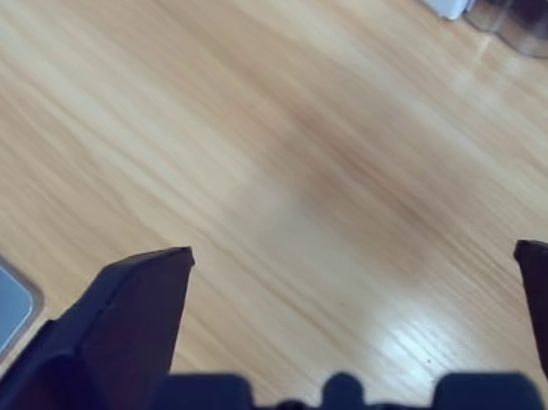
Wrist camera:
**Question:** For this image, is pixel (259, 225) less than 20 cm away from the camera?
[A] No
[B] Yes
**Answer:** A

**Question:** Compute the norm of the vector from pixel (320, 231) to pixel (113, 154).
[A] 23.4 cm
[B] 7.0 cm
[C] 12.8 cm
[D] 42.6 cm
**Answer:** C

**Question:** Pixel (446, 233) vs pixel (113, 154): is the first one nearer the camera?
[A] No
[B] Yes
**Answer:** B

**Question:** Check: pixel (282, 259) nearer than 50 cm to camera?
[A] No
[B] Yes
**Answer:** B

**Question:** what is distance of pixel (452, 148) to the camera
[A] 7.9 cm
[B] 24.3 cm
[C] 11.5 cm
[D] 16.7 cm
**Answer:** B

**Question:** Guess how far pixel (502, 296) is from the lens.
[A] 5.4 cm
[B] 22.6 cm
[C] 46.5 cm
[D] 11.0 cm
**Answer:** B

**Question:** Where along the depth axis is pixel (320, 231), counting from the camera?
[A] 51.4 cm
[B] 25.1 cm
**Answer:** B

